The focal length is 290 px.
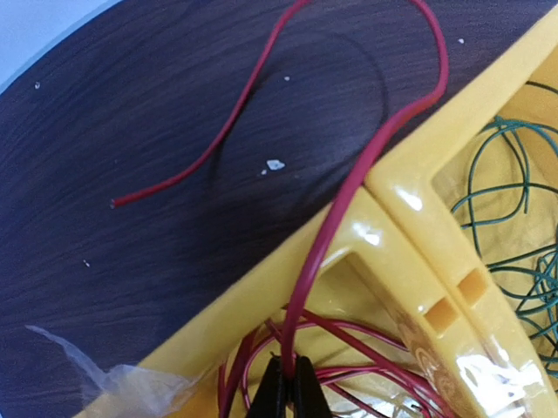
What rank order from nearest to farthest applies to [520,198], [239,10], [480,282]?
1. [480,282]
2. [520,198]
3. [239,10]

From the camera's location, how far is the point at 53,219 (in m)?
0.153

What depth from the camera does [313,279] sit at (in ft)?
0.203

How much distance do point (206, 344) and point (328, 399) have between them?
98 mm

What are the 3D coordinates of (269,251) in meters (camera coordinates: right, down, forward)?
(-0.008, 0.016, 0.139)

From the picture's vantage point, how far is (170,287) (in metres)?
0.143

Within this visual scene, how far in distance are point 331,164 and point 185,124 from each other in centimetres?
8.0

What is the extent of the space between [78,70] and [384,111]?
208 millimetres

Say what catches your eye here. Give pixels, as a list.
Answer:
- single red cable (336, 226)

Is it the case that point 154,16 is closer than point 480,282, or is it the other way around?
point 480,282

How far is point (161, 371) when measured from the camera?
0.060m

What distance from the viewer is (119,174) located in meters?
0.149

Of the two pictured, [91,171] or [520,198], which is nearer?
[520,198]

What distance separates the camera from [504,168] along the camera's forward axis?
12.7 cm

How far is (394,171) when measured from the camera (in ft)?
0.201

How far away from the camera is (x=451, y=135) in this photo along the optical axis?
60 millimetres

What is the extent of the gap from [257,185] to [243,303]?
8.3 centimetres

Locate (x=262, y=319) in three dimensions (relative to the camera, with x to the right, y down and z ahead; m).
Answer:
(-0.006, 0.024, 0.067)
